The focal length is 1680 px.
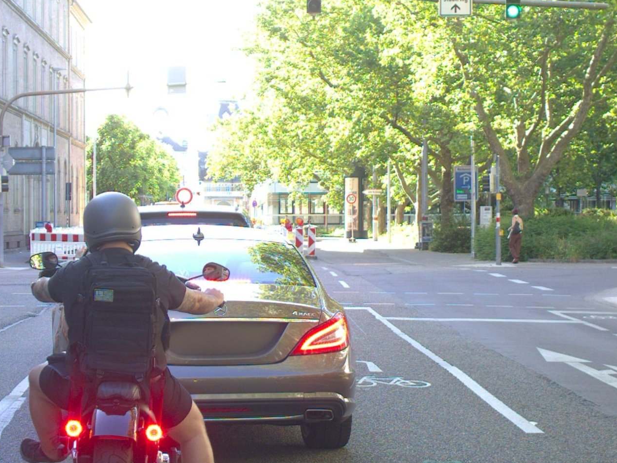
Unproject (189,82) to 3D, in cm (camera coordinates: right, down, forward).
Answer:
(-368, -457, 5176)

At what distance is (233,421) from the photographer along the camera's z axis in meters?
9.63

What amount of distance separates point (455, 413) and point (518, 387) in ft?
7.28

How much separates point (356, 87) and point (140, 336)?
65.4m

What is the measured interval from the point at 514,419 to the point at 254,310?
368 cm

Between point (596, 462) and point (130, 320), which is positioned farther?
point (596, 462)

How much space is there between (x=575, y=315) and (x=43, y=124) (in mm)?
48490

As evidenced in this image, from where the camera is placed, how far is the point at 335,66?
75567mm

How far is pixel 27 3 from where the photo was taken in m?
67.1

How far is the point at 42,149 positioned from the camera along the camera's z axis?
64.4 m

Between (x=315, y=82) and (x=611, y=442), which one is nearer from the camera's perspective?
(x=611, y=442)

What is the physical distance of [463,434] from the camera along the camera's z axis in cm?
1174

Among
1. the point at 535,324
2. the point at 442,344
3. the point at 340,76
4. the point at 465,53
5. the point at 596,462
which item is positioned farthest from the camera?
the point at 340,76

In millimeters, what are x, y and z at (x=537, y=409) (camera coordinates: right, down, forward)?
(1807, 1403, 13356)

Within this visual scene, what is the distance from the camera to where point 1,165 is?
2377 inches

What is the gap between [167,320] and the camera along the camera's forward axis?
713 cm

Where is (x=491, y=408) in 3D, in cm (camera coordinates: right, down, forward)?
(145, 140, 1337)

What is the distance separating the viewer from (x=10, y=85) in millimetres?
63047

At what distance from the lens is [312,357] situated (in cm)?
978

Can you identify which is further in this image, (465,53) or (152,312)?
(465,53)

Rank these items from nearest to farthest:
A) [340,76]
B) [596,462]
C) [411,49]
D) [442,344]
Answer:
[596,462]
[442,344]
[411,49]
[340,76]

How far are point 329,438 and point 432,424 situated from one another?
2013 mm

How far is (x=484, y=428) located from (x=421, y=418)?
862mm
